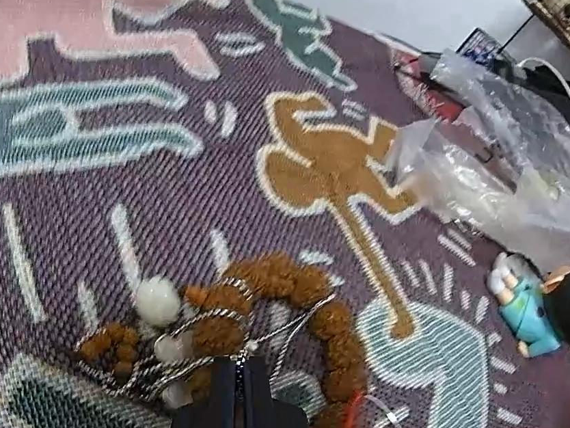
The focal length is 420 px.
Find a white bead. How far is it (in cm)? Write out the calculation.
Position in the image: (158, 297)
Endpoints: (157, 277), (157, 326)
Apparent size = 326 − 277 = 49 px
True size ≈ 1.9 cm
Distance = focal length × true size / apparent size = 420 × 1.9 / 49 = 16.3 cm
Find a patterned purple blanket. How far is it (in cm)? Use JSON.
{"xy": [10, 134], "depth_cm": 17.7}
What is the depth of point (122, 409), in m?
0.141
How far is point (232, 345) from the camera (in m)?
0.150
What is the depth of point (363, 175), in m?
0.279
